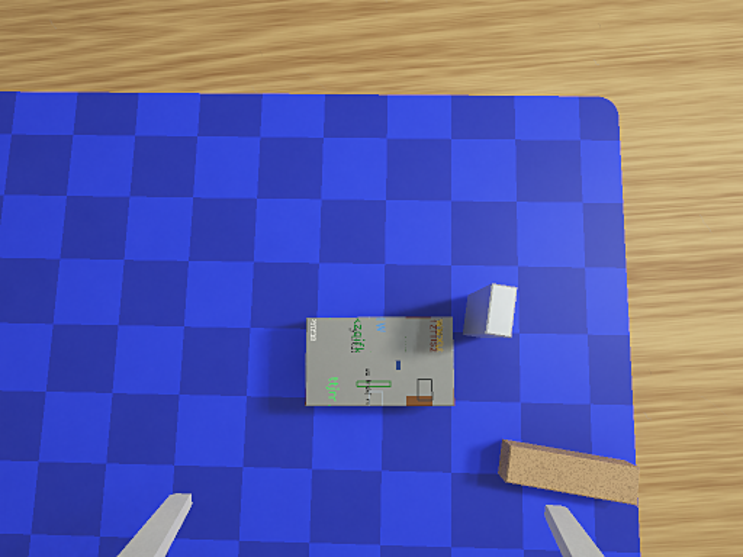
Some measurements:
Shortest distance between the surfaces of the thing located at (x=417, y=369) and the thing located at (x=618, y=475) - 4.1 centimeters
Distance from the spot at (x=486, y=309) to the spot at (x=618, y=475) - 13.2 centimeters
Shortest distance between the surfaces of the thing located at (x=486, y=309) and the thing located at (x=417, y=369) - 1.0 centimeters
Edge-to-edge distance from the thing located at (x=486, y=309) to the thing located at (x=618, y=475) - 6.3 centimeters
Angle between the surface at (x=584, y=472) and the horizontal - 0 deg
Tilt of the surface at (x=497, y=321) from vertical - 89 deg
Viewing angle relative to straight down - 7 deg
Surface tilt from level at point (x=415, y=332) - 0 deg
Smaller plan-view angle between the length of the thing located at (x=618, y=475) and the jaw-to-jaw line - 8 deg
